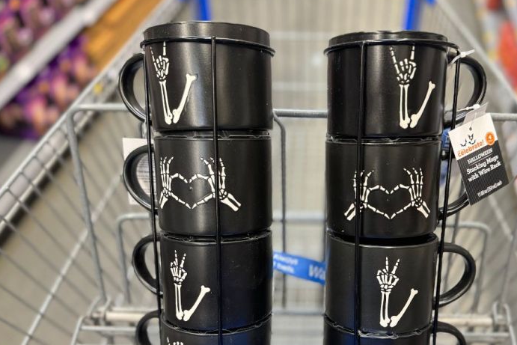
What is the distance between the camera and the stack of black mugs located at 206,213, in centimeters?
About 51 centimeters
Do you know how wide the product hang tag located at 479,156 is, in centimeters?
About 4 centimeters
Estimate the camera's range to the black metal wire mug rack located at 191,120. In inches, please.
About 20 inches
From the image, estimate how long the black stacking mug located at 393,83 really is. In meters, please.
About 0.12 meters
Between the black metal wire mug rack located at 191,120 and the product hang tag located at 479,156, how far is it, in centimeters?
About 24 centimeters
